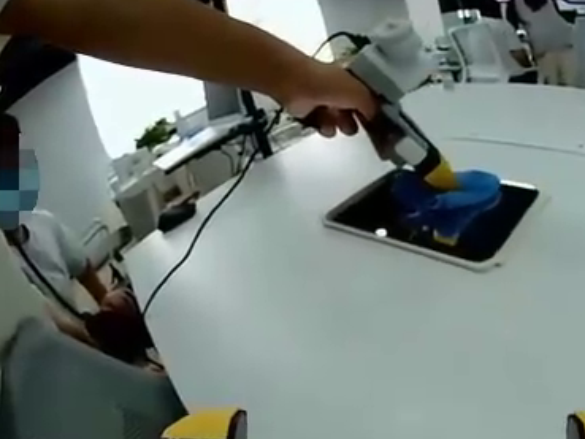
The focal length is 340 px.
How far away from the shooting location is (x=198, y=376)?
27.7 centimetres

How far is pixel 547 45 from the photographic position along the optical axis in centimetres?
159.8

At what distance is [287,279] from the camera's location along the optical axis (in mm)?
352

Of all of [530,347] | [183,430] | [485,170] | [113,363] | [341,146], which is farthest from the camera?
[341,146]

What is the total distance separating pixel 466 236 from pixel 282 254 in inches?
8.43

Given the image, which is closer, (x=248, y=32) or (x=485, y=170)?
(x=248, y=32)

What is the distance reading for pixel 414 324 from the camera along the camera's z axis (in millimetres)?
231

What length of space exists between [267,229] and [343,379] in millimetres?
301

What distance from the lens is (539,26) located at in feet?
5.239

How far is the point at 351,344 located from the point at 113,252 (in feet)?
8.195

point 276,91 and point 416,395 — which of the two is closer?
point 416,395

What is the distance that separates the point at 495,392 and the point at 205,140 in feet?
3.120

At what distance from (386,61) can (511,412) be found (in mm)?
310

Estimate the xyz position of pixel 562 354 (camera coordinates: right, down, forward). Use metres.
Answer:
(0.169, 0.085, 0.149)

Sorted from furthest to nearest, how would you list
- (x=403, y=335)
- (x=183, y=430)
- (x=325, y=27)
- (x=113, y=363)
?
1. (x=325, y=27)
2. (x=113, y=363)
3. (x=403, y=335)
4. (x=183, y=430)

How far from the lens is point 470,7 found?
10.016 ft

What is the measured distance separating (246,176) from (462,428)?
73.1cm

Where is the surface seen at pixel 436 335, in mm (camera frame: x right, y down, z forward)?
(102, 83, 213)

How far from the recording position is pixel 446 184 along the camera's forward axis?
33.3 cm

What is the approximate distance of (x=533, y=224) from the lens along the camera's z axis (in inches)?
10.60

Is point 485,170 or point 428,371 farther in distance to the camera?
point 485,170

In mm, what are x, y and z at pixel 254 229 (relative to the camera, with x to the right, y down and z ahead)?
(-58, 13, 508)

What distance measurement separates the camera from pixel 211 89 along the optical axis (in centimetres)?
109.2
